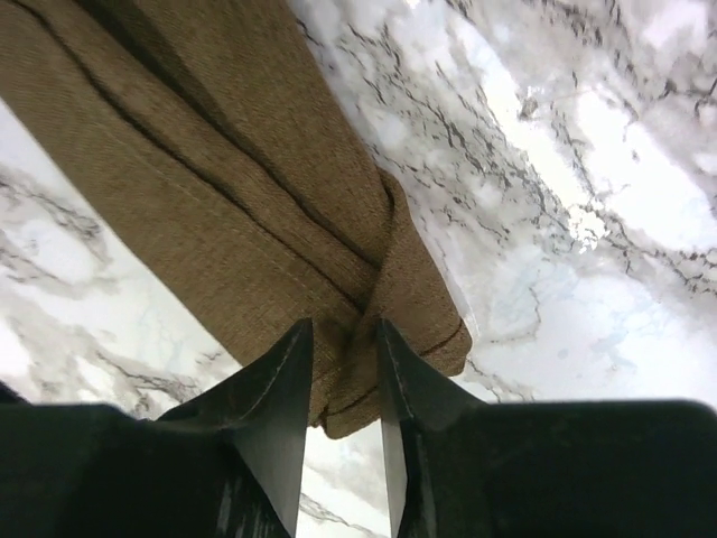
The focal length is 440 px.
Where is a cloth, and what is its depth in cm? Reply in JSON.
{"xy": [191, 117], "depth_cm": 14.6}
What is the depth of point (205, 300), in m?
0.168
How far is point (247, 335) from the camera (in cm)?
17.2
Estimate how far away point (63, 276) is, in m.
0.196
